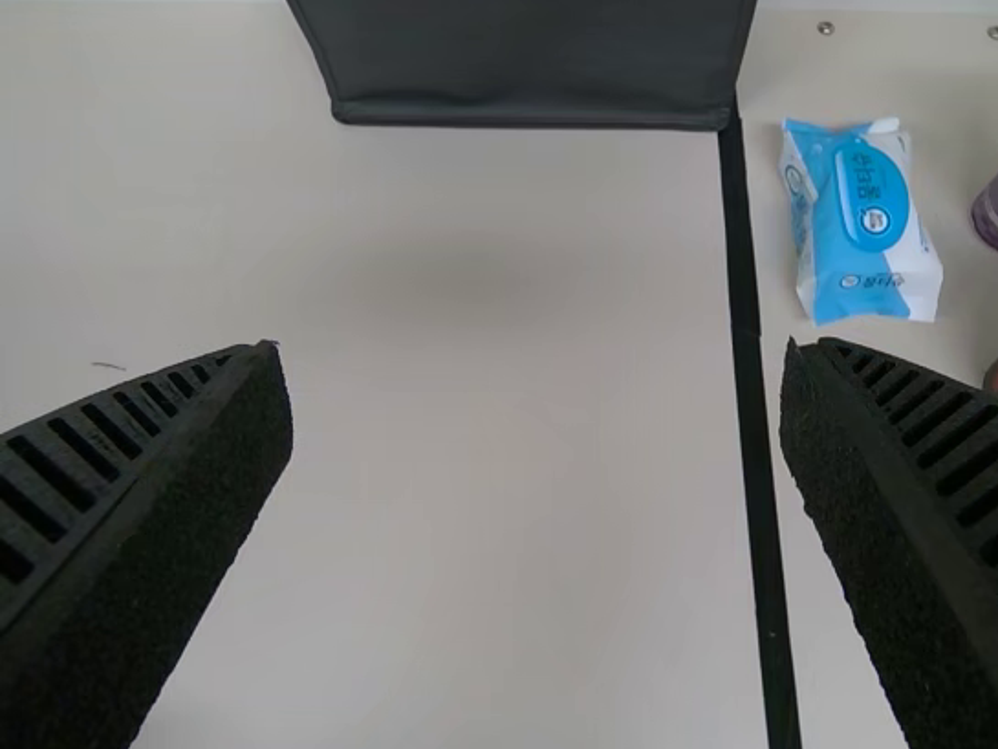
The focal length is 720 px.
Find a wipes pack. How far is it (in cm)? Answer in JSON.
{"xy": [868, 260], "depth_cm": 43.9}
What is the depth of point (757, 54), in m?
0.575
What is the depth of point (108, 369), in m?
0.458
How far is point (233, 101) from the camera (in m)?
0.547
